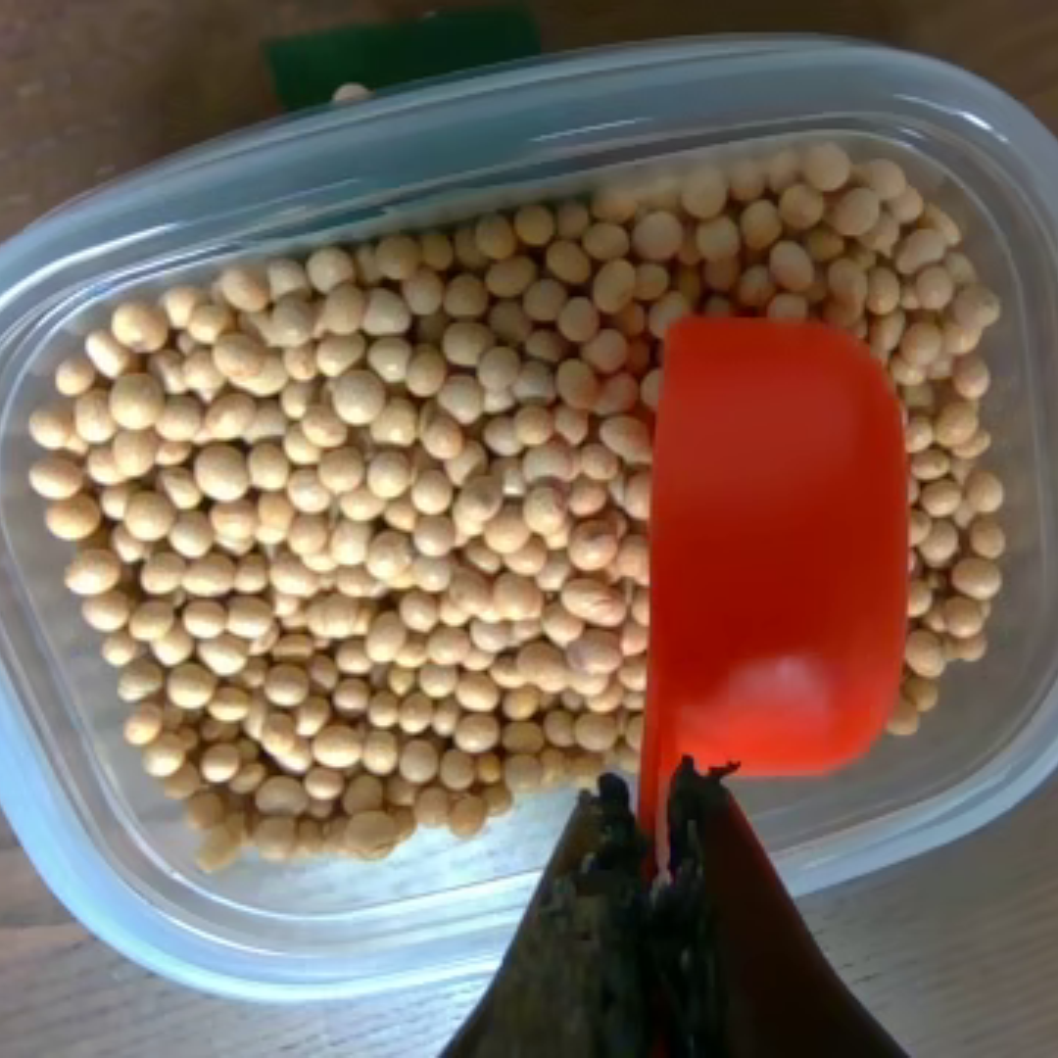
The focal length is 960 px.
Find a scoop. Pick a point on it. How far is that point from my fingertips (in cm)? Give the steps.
Where the fingertips would meet: at (623, 874), depth ~ 9.5 cm
Scoop: at (783, 459), depth ~ 10.7 cm
Forward = object depth - fingertip depth = 10.7 - 9.5 = 1.2 cm
Right of the fingertips ~ 1.8 cm
Down from the fingertips ~ -4.2 cm
Straight-line distance = sqrt(forward**2 + right**2 + down**2) = sqrt(1.2**2 + 1.8**2 + (-4.2)**2) = 4.7 cm
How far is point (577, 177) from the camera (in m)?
0.128
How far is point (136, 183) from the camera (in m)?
0.109
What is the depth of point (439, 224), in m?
0.131
